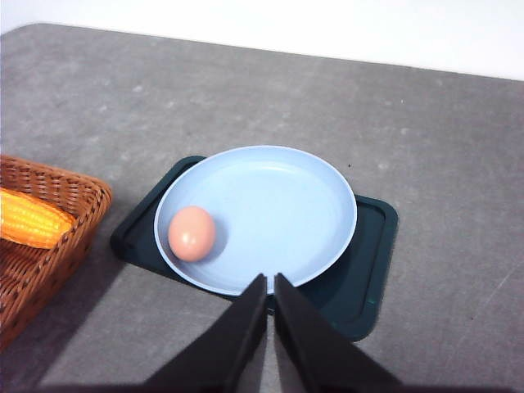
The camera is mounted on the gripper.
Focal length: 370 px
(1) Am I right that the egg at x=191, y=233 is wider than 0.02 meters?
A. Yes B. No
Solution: A.
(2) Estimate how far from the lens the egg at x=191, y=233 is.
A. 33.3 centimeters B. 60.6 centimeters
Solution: A.
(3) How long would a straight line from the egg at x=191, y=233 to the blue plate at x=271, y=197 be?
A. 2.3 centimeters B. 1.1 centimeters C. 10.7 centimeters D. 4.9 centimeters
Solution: C.
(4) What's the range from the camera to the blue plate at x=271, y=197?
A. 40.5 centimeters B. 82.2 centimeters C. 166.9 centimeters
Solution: A.
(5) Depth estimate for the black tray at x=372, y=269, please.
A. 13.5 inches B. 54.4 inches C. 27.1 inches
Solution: A.
